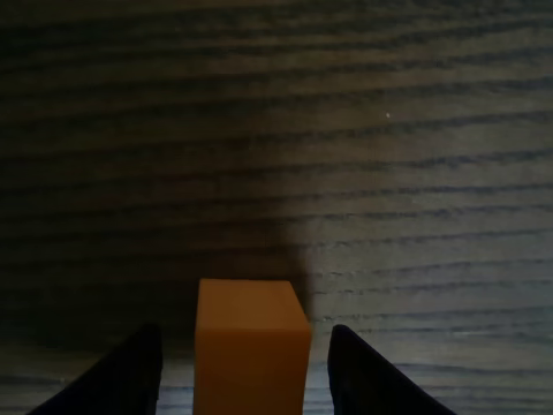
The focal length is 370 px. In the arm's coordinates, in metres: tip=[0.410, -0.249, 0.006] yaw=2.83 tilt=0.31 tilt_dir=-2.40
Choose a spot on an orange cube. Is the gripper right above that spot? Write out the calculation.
Orange cube: at (251, 329)
Where the gripper would land: (241, 346)
Gap right in the image ≈ 0.001 m
Gap up in the image ≈ 0.014 m
Image right, in the arm's axes = (cos(yaw), sin(yaw)) = (cos(2.83), sin(2.83)) = (-0.952, 0.307)
Image up, in the arm's axes = (-sin(yaw), cos(yaw)) = (-0.307, -0.952)
Move = gap right × image right + gap up × image up = 0.001 × (-0.952, 0.307) + 0.014 × (-0.307, -0.952) = (-0.005, -0.013) m
Target = tip + move = (0.410, -0.249) + (-0.005, -0.013) = (0.405, -0.262) m
Distance to move = √((-0.005)² + (-0.013)²) = 0.014 m
Lined up (within 0.02 m)? 0.014 < 0.02, so yes
